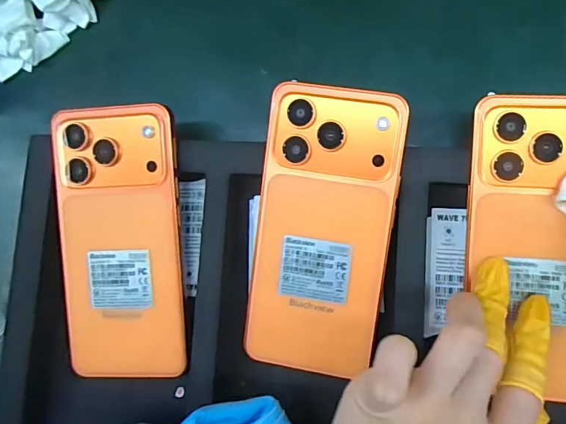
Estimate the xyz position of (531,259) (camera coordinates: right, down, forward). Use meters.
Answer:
(0.133, 0.026, 0.220)

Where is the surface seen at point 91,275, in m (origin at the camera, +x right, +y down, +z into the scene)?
(-0.115, 0.037, 0.284)

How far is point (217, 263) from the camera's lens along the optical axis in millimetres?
267

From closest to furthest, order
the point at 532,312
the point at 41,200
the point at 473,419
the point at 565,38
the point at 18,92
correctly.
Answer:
the point at 473,419 → the point at 532,312 → the point at 565,38 → the point at 41,200 → the point at 18,92

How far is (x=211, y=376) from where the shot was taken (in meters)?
0.265

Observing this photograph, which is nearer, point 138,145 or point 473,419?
point 473,419

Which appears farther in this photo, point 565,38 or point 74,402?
point 74,402

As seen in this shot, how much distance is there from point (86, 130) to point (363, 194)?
0.168m

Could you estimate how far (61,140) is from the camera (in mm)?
272

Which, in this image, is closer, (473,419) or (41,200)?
(473,419)

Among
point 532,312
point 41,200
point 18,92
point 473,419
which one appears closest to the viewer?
point 473,419

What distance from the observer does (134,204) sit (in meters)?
0.273

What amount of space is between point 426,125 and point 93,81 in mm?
236

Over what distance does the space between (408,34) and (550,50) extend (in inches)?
3.44

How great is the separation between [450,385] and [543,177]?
4.52 inches

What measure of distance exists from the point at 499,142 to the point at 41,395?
1.006 feet

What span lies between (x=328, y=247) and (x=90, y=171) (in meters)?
0.150

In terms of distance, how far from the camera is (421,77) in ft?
0.863

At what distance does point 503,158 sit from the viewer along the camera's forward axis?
214mm

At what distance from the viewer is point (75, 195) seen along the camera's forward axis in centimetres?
28.1

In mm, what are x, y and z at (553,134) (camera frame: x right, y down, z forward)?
(139, -40, 205)

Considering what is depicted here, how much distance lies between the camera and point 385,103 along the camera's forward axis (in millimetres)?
225

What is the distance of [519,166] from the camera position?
211 millimetres
